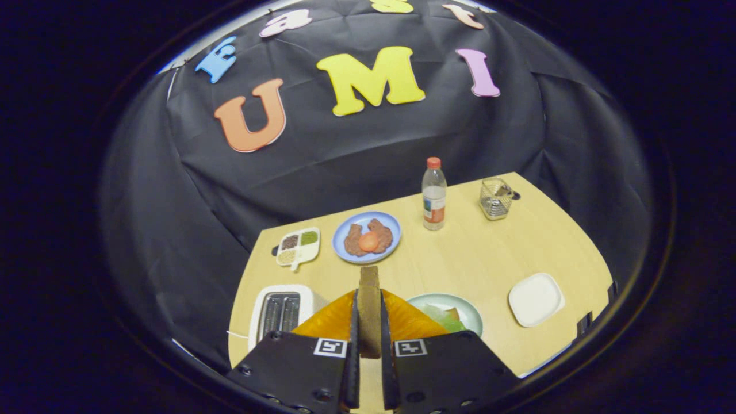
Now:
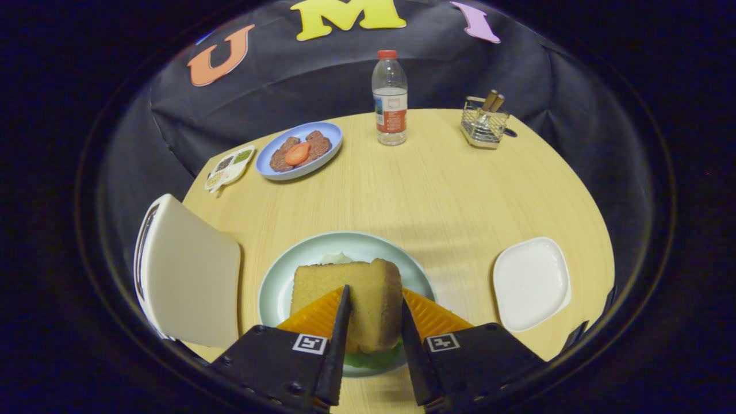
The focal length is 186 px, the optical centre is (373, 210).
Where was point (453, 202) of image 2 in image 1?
[481, 266]
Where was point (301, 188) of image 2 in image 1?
[380, 268]
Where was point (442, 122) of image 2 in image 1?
[464, 199]
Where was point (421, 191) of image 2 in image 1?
[462, 262]
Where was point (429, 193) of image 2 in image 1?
[466, 263]
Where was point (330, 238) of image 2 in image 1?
[419, 300]
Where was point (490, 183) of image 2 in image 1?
[502, 247]
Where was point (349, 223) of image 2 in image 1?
[423, 289]
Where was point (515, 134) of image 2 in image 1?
[519, 196]
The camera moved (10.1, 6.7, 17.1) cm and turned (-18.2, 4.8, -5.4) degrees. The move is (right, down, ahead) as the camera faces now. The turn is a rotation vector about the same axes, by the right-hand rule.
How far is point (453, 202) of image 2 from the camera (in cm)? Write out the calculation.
In image 1: (481, 266)
Lens distortion: too large to triangulate
Depth by eye ≈ 26.7 cm
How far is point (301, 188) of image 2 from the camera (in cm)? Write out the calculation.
In image 1: (380, 268)
Lens distortion: too large to triangulate
Depth by eye ≈ 32.2 cm
